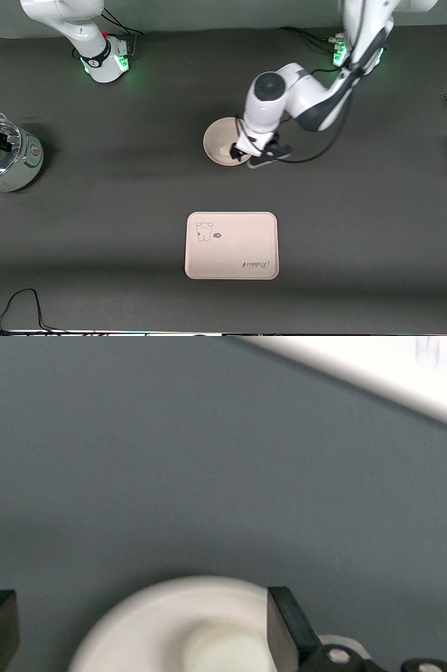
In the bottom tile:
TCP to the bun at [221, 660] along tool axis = 5.7 in.
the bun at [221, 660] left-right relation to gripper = Right.
